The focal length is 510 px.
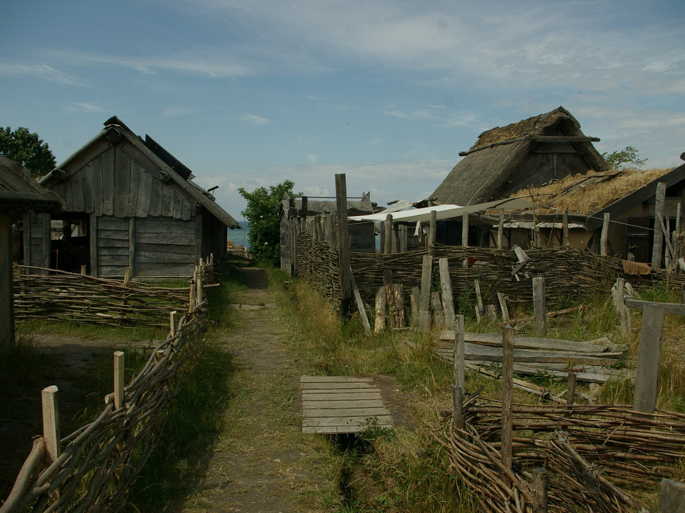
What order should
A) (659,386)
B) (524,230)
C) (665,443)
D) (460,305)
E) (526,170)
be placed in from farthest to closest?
(526,170) → (524,230) → (460,305) → (659,386) → (665,443)

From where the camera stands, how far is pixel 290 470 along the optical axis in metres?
4.10

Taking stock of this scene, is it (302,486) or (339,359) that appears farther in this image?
(339,359)

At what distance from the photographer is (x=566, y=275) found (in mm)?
9250

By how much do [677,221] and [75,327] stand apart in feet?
35.6

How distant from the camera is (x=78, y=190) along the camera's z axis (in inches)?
485

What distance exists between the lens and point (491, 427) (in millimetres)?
3781

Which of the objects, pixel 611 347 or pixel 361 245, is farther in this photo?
pixel 361 245

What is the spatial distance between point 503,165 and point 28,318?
1192cm

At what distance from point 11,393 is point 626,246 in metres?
10.9

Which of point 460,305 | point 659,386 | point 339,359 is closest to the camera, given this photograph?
point 659,386

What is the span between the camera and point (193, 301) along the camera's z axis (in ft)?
23.4

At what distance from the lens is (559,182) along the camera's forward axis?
13695 millimetres

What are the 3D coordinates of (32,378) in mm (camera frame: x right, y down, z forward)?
(-3407, 1335, 5641)

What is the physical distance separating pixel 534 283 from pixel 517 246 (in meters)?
1.52

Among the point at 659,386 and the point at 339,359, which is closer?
the point at 659,386

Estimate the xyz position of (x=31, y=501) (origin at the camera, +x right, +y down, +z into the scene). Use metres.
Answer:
(-1.48, 1.16, 2.44)

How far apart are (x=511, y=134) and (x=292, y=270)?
27.1 feet

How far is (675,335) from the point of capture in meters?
6.66

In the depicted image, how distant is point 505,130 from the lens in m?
16.8

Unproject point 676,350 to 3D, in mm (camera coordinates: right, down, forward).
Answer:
(3766, 1062, 5785)

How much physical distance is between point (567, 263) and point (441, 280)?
2788mm

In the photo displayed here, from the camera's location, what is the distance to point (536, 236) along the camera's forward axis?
380 inches
